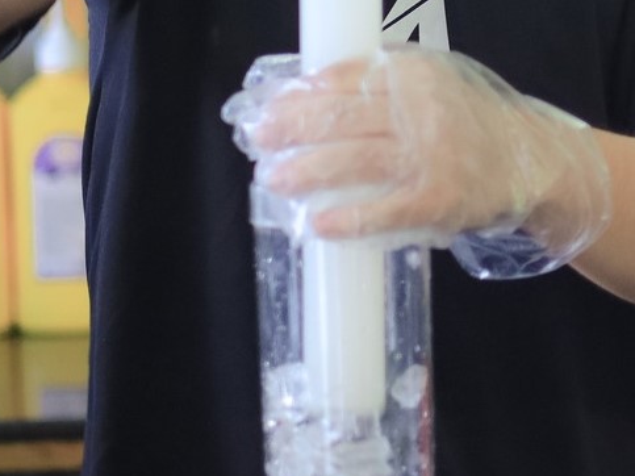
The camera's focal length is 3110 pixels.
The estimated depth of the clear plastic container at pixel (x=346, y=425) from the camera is 4.8 ft.
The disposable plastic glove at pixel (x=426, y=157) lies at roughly 4.7 ft from the camera.
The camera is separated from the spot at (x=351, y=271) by 4.8 ft.
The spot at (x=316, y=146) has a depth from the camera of 4.6 ft.
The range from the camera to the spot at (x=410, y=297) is 4.9 ft.
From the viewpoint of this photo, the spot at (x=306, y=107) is 4.6 ft away.
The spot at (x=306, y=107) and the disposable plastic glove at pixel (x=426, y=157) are 0.2 ft apart.
